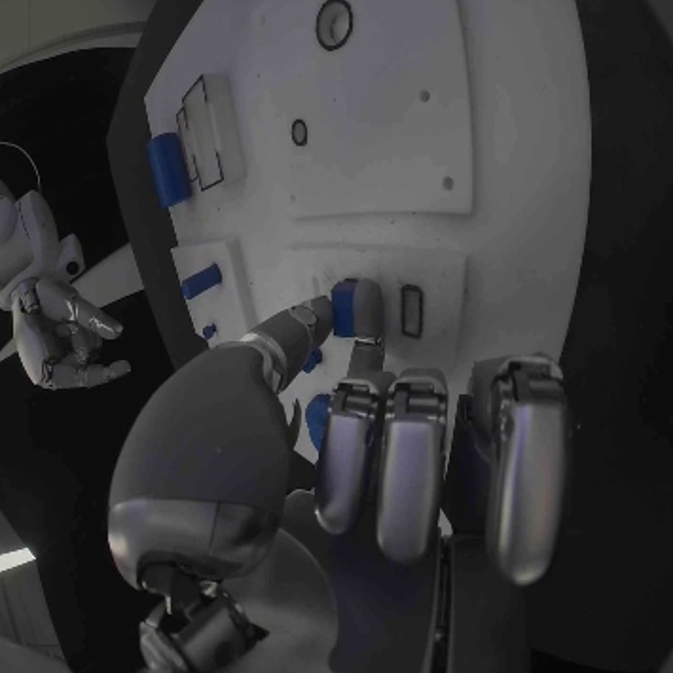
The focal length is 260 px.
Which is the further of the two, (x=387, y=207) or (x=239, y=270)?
(x=239, y=270)

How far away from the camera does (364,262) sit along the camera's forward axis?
5.42 inches

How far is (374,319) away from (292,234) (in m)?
0.080

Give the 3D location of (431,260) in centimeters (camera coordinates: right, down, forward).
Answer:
(4.4, -2.8, 11.5)

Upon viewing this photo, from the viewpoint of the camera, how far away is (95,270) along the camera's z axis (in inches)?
41.98

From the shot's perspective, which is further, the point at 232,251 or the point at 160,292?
the point at 160,292

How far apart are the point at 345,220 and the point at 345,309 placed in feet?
0.139

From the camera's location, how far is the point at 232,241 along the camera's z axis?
0.683 ft

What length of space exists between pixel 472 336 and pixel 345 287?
0.229ft

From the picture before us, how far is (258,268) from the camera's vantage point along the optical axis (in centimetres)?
21.0

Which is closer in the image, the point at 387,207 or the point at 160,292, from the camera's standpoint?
the point at 387,207

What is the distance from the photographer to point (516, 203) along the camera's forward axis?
0.294 feet

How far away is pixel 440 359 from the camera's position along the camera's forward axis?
132 mm

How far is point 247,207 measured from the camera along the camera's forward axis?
0.618ft

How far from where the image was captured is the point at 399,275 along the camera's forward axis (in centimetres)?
12.9

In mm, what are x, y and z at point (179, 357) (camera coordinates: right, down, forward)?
(-365, 37, 529)

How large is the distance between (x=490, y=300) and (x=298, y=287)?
120 millimetres

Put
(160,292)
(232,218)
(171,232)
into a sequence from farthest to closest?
(160,292), (171,232), (232,218)

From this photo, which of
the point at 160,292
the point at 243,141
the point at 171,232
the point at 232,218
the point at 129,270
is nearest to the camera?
the point at 243,141

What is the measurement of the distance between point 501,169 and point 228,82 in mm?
183

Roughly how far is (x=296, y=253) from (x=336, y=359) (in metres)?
0.071

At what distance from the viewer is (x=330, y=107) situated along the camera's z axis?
0.111 metres

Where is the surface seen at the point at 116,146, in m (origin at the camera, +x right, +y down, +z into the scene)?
(-0.447, -0.328, 0.359)
